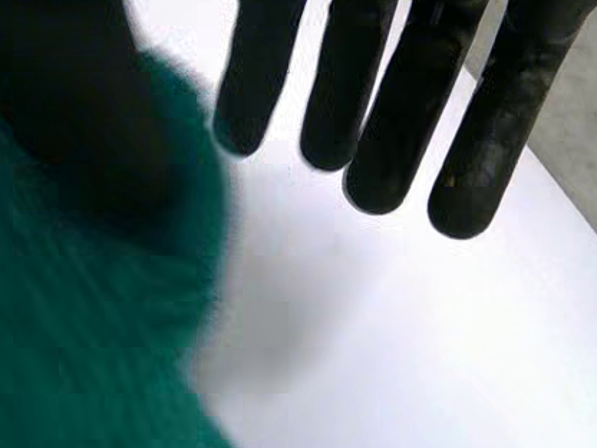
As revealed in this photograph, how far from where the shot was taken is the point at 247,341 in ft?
0.69

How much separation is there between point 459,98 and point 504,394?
11.24 inches

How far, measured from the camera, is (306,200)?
0.28 m

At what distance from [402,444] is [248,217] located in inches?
4.44

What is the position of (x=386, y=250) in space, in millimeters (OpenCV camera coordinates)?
(45, 14, 294)

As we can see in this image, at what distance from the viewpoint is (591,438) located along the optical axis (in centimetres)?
31.6

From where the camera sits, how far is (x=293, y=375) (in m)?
0.21

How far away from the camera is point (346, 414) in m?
0.22

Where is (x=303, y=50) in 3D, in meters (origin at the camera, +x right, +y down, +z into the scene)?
(0.003, -0.109, 0.358)

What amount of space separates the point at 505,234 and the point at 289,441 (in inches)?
10.03

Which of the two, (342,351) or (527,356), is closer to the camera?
(342,351)

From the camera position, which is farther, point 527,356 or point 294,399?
point 527,356

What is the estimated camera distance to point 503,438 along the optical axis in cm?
26.8

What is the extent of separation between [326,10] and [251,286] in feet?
0.87

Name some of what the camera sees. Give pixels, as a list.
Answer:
- towel [3, 391]

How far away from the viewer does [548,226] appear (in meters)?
0.46

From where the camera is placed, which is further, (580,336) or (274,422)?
(580,336)

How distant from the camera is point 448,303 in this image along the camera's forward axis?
0.30 meters
